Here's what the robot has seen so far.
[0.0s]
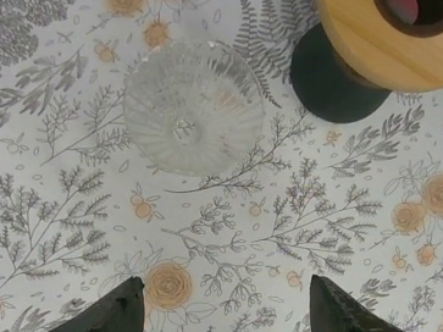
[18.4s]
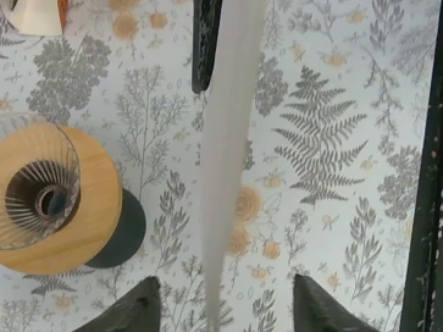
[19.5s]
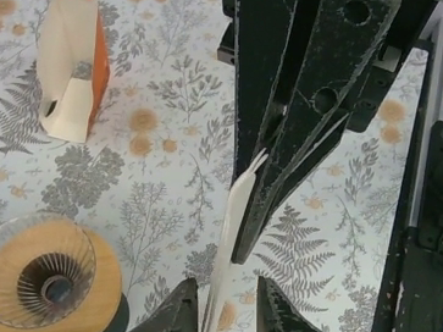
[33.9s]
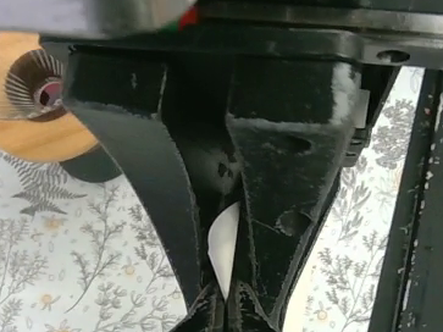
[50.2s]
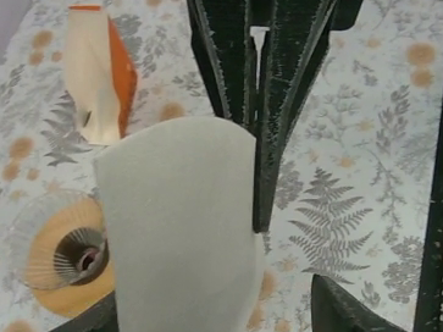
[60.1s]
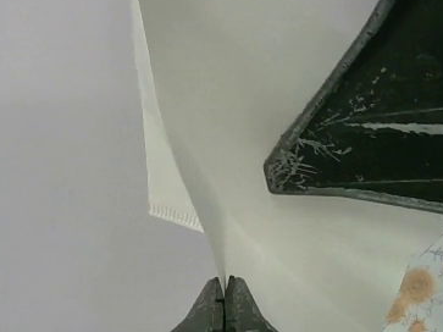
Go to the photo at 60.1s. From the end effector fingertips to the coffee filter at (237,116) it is 0.064 metres.
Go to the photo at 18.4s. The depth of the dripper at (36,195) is 0.388 metres.
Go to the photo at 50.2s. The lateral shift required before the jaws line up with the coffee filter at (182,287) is 0.010 metres to the left.
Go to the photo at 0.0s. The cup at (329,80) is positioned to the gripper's right.
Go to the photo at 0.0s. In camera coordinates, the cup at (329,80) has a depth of 0.370 metres.
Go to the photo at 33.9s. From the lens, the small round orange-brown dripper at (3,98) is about 0.366 metres away.
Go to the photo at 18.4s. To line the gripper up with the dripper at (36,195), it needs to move 0.157 metres to the left.
